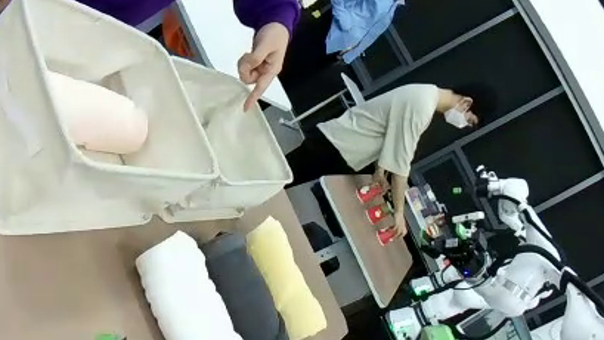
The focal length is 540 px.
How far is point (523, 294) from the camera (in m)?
1.145
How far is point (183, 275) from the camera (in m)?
0.630
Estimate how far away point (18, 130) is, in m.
0.476
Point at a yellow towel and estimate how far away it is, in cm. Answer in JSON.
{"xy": [266, 241], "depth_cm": 91.9}
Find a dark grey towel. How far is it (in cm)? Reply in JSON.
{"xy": [237, 278], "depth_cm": 75.4}
